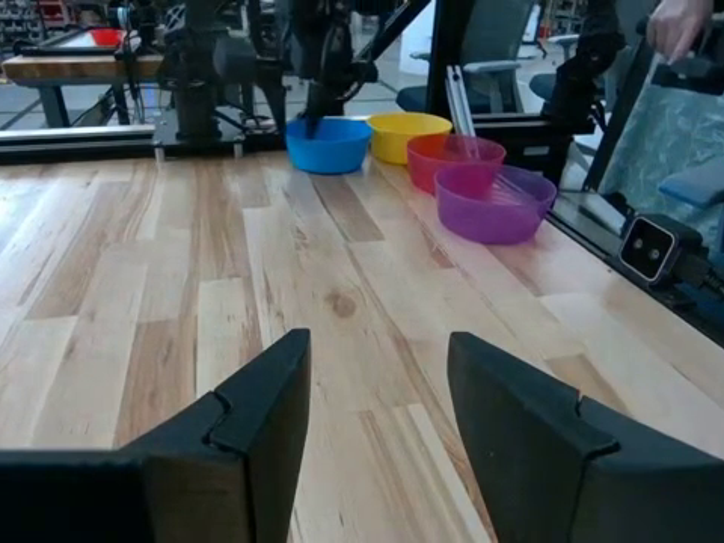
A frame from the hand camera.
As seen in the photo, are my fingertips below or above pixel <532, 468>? In the photo, the fingertips are above pixel <532, 468>.
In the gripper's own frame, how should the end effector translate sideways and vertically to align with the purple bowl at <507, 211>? To center the purple bowl at <507, 211> on the tool axis, the gripper moves 14 cm to the right and 4 cm down.
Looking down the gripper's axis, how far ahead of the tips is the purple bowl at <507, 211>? 35 cm along the approach axis.
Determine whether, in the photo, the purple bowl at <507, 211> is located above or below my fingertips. The purple bowl at <507, 211> appears above the fingertips in the photo.
